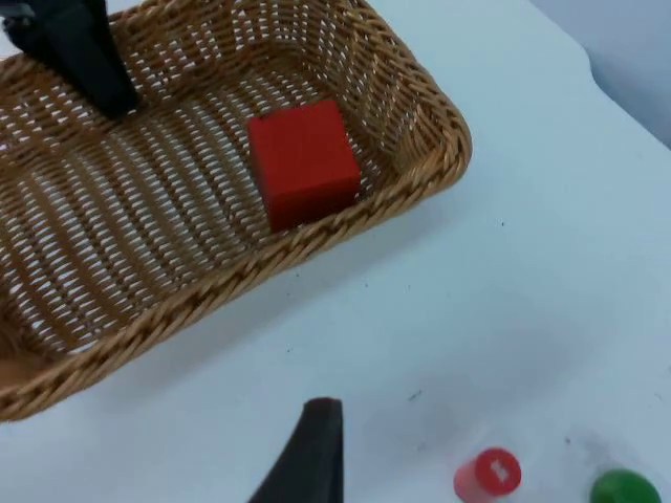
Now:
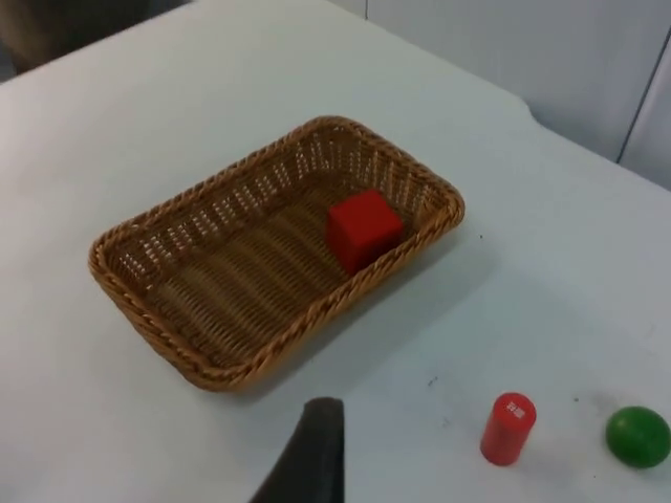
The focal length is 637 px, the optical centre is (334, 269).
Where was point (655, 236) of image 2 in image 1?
out of view
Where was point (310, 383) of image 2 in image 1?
[282, 380]
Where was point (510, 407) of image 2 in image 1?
[493, 466]
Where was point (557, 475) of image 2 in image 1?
out of view
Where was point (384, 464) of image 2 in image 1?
[347, 488]
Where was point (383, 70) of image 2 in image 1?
out of view
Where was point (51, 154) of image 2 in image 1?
hidden
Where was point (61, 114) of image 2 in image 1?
out of view
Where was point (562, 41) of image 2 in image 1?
out of view
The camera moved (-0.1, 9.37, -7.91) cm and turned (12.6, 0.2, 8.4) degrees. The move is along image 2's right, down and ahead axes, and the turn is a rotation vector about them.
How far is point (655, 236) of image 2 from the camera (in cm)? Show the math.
In image 1: out of view, so can't triangulate
Estimated depth ≈ 62.5 cm
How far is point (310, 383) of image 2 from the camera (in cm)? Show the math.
In image 1: (282, 380)
Lens distortion: small
Without the rotation = (282, 380) rotated by (-12.6, -0.2, -8.4) degrees = (305, 539)
Shift in y = 539 - 383 = 156 px
Pixels from centre = 539 - 269 = 270 px
Depth = (focal length · move down - pixels from centre · move ahead) / shift = (637 · 9.37 - 270 · (-7.91)) / 156 = (5968.69 - (-2135.7)) / 156 = 8104.39 / 156 = 52.0 cm
